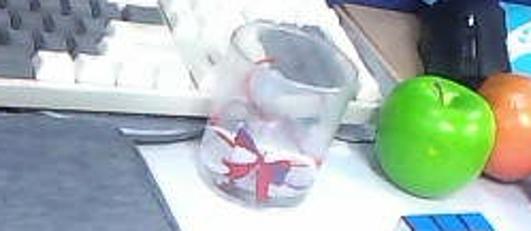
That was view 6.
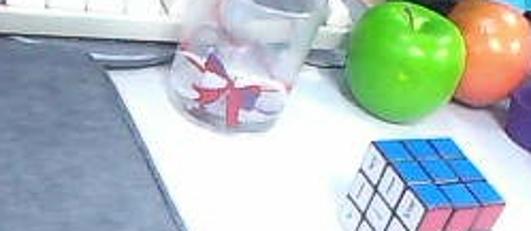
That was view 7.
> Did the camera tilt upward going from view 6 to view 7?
No.
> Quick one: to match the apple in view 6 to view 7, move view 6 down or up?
Up.
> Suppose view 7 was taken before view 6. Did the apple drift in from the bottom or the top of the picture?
The top.
